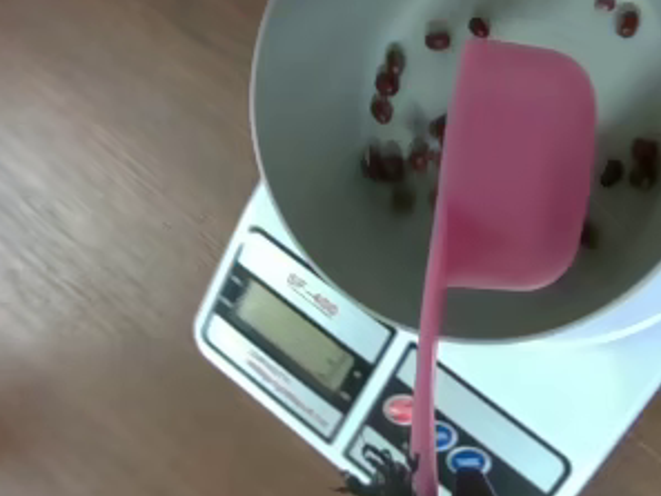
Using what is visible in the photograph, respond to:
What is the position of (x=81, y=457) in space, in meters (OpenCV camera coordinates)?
(-0.111, 0.095, 0.351)

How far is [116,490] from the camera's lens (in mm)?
342

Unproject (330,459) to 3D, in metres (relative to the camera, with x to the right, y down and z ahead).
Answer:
(0.001, 0.079, 0.273)

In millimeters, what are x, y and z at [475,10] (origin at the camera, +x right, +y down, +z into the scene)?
(42, -69, 205)

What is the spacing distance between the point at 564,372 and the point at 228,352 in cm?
13.0

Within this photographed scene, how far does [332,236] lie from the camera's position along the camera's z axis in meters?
0.198

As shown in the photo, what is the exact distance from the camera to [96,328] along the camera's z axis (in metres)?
0.340

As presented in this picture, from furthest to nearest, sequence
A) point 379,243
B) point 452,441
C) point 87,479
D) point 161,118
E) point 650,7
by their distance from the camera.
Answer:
1. point 87,479
2. point 161,118
3. point 452,441
4. point 379,243
5. point 650,7

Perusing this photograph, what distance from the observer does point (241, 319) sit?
0.283 meters

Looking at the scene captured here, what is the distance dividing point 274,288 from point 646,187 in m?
0.140

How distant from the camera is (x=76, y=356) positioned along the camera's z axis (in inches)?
13.64

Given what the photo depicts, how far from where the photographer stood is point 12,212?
1.173ft

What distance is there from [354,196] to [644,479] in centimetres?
13.9

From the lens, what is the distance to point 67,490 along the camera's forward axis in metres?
0.356

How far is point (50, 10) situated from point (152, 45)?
0.190 feet

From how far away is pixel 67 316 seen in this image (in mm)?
347

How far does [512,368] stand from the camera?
23.0cm

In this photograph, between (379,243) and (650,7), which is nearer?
(650,7)

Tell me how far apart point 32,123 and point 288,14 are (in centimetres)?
19.8

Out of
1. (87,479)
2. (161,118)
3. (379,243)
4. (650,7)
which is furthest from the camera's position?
(87,479)

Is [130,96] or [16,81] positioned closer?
[130,96]

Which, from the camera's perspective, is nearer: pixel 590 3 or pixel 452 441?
pixel 590 3

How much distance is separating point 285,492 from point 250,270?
9.6 cm
